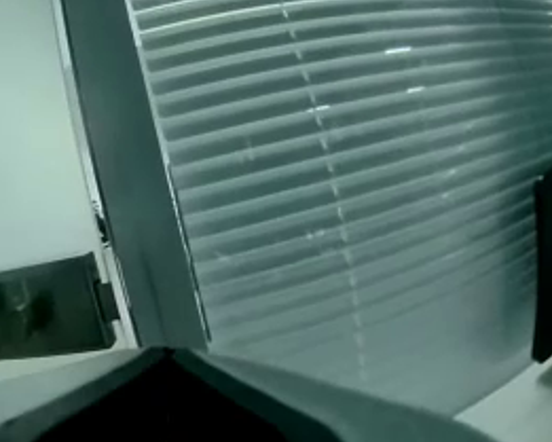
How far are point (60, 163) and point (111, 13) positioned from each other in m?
0.142

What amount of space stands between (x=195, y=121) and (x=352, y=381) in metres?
0.307

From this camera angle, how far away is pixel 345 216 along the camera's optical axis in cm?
31.7

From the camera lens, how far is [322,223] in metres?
0.310

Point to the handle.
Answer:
[20, 305]

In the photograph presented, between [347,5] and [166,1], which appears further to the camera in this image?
[347,5]

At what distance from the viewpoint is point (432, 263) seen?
355mm

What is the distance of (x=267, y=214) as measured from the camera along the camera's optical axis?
293 mm

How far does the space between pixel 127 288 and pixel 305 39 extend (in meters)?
0.283

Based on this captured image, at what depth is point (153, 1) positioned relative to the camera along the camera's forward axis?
0.238m

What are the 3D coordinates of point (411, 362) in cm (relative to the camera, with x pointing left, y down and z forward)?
(-15.6, 15.7, 35.8)

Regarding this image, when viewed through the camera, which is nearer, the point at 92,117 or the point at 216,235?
the point at 92,117

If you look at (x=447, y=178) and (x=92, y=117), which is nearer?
(x=92, y=117)

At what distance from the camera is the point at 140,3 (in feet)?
0.766

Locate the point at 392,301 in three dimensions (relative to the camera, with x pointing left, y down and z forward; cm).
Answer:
(-12.2, 8.3, 34.2)

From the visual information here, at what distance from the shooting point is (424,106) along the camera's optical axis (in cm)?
33.8

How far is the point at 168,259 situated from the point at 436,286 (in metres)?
0.290

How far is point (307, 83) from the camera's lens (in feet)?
0.965
